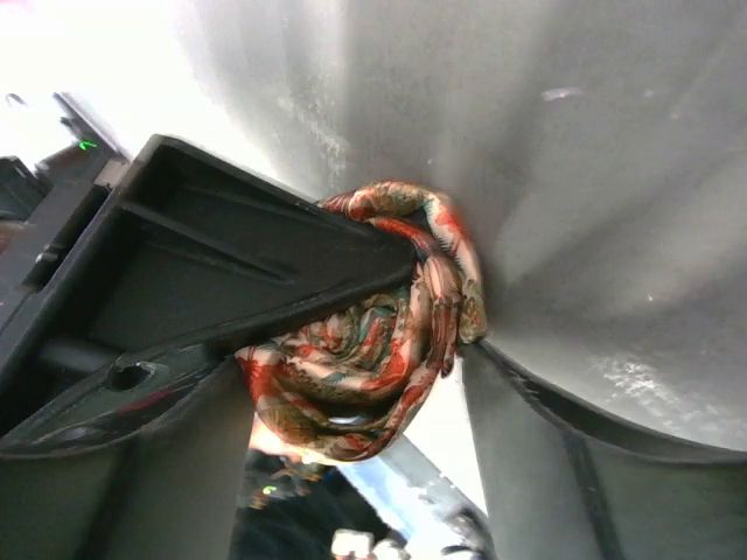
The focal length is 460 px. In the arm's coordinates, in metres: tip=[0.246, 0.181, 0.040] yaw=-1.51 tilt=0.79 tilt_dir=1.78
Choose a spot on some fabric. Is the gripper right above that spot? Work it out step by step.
Fabric: at (339, 385)
Going straight down, the gripper lands at: (421, 292)
Error right in the image ≈ 0.014 m (as if seen from straight overhead; perspective puts the point's pixel left of the landing spot)
Error up in the image ≈ 0.027 m (as if seen from straight overhead; perspective puts the point's pixel below the landing spot)
Image right, in the arm's axes = (cos(yaw), sin(yaw)) = (cos(-1.51), sin(-1.51)) = (0.061, -0.998)
Image up, in the arm's axes = (-sin(yaw), cos(yaw)) = (0.998, 0.061)
Move = error right × image right + error up × image up = 0.014 × (0.061, -0.998) + 0.027 × (0.998, 0.061) = (0.028, -0.012) m
New position = tip + move = (0.246, 0.181) + (0.028, -0.012) = (0.274, 0.169) m
Length of the move = √(0.028² + (-0.012)²) = 0.030 m
Lined up (within 0.02 m)? 0.030 ≥ 0.02, so no
